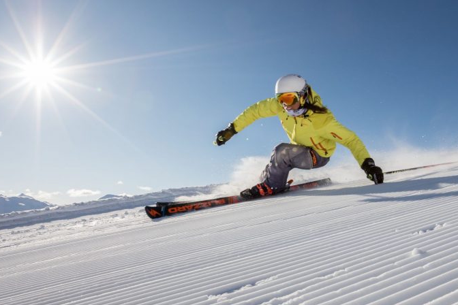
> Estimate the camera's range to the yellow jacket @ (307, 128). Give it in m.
about 3.056 meters
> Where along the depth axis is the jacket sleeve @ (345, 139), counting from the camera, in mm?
about 3033 millimeters
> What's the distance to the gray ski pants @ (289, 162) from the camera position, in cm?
about 323.5 centimeters
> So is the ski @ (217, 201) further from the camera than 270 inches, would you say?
no
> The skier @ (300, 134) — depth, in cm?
about 311.2 centimeters
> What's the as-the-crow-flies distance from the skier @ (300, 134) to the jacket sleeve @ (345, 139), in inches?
about 14.7 inches
